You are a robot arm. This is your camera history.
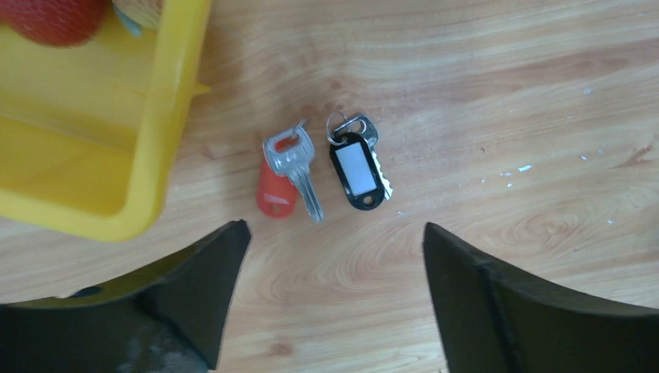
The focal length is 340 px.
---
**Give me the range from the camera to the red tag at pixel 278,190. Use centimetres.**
Close to 17 cm.

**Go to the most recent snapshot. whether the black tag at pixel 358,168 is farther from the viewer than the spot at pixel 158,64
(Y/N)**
Y

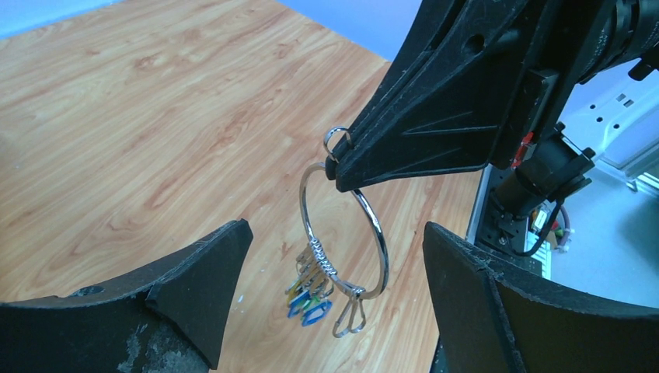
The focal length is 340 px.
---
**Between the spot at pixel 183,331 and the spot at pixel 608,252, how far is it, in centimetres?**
67 cm

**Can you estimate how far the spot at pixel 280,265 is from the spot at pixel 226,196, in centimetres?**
About 11 cm apart.

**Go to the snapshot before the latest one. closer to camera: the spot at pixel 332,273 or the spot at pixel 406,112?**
It looks like the spot at pixel 406,112 is nearer.

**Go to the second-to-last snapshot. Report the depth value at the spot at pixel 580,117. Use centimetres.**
Roughly 20 cm from the viewpoint.

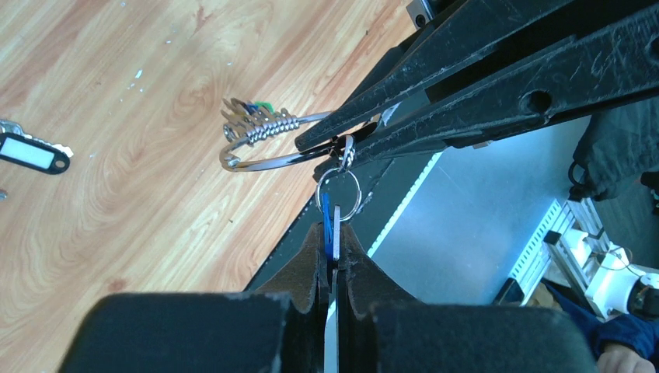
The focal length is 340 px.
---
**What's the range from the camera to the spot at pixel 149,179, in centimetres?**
31 cm or so.

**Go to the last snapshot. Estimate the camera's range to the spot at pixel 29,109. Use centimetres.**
Somewhere near 26 cm.

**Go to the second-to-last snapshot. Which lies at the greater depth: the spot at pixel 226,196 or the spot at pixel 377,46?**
Farther: the spot at pixel 377,46

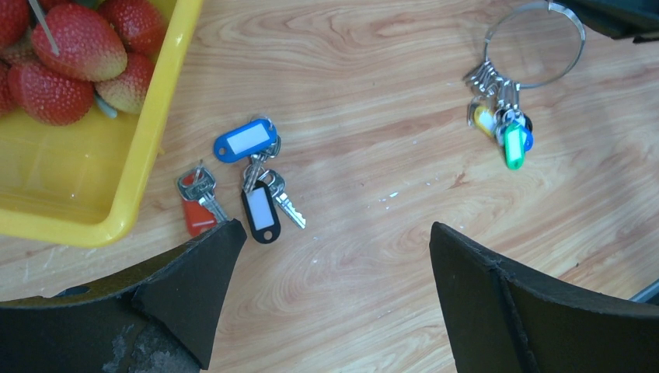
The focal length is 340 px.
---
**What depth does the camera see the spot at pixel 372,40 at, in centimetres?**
Roughly 30 cm.

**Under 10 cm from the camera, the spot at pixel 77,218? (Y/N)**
N

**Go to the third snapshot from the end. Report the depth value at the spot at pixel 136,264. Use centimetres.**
Looks like 34 cm.

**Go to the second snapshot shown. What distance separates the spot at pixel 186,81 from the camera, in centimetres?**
52 cm, roughly.

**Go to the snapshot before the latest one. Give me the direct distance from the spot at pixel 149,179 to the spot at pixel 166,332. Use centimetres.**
They're about 32 cm apart.

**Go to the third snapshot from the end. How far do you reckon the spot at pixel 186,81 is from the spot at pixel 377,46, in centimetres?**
Straight line: 44 cm.

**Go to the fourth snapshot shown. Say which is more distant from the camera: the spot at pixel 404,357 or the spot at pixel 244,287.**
The spot at pixel 404,357 is the farther one.

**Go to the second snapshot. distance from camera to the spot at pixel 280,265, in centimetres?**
I'd say 38 cm.

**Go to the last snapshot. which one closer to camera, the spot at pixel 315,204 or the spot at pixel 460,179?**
It looks like the spot at pixel 315,204 is nearer.

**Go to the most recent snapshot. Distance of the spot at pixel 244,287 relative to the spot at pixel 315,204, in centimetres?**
8 cm

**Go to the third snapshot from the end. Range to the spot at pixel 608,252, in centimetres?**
About 54 cm.

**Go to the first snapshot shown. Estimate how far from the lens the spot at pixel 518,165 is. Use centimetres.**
Approximately 20 cm.

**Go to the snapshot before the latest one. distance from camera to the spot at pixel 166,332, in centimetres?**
I'd say 3 cm.

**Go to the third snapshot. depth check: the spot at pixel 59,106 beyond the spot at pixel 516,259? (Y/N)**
N

